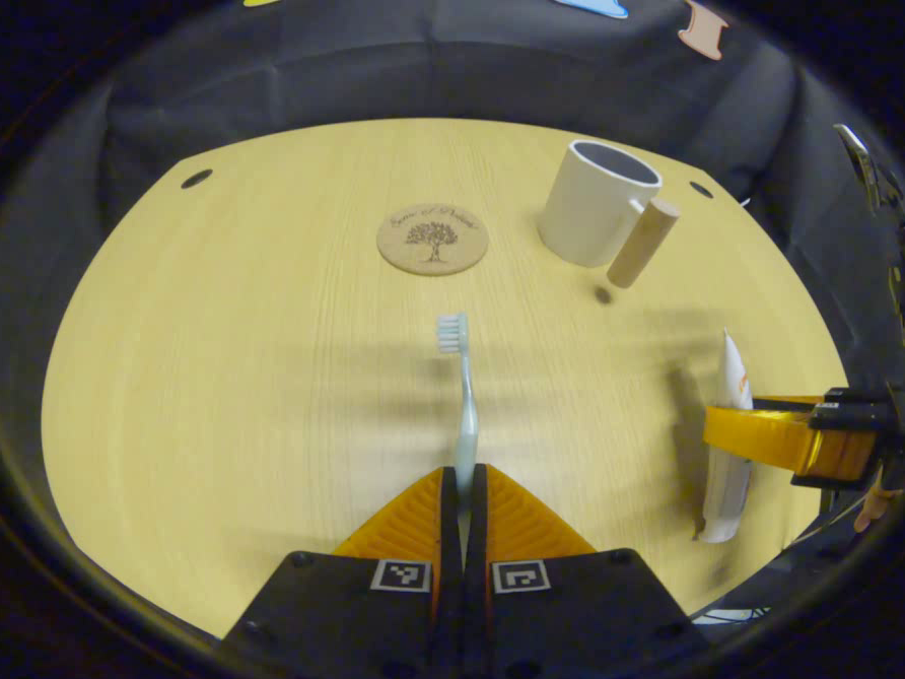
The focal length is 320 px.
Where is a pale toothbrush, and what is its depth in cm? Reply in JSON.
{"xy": [453, 324], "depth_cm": 15.5}
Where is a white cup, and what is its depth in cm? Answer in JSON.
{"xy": [607, 187], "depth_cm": 19.6}
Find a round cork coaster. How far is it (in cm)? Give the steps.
Pixel: (430, 240)
Endpoints: (376, 240), (487, 240)
Apparent span = 487 − 376 = 111 px
Real span ≈ 9.1 cm
Distance from the camera = focal length × real span / apparent span = 320 × 9.1 / 111 = 26.2 cm
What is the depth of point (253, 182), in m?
0.308
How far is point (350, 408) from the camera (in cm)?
17.6
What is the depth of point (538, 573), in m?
0.062
